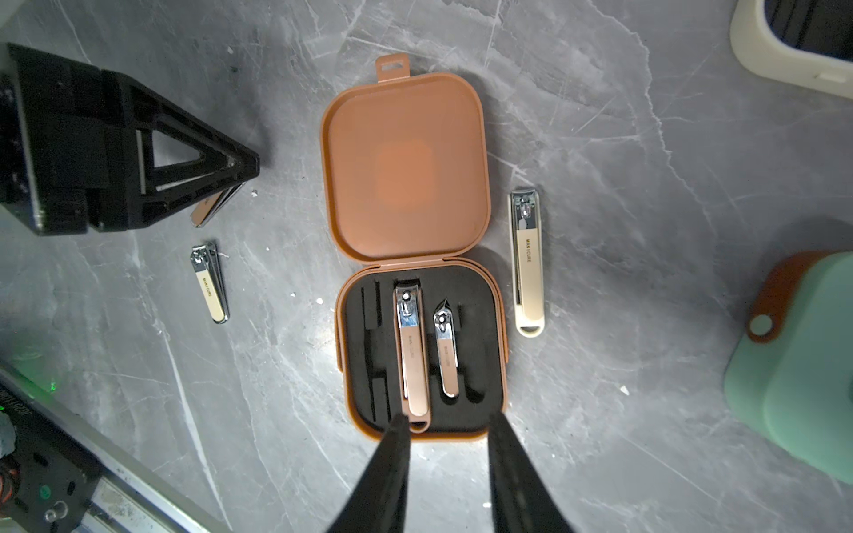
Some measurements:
**Is the straight-line distance from the robot's fingertips to the small clipper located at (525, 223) more than 9cm?
Options: Yes | No**
Yes

**The brown case located at (401, 130) is the goal: which vertical direction on screen gets the small clipper there?
Options: up | down**
up

**To open up space between the gripper and the brown case located at (401, 130), which way should the gripper move sideways?
Options: right | left**
right

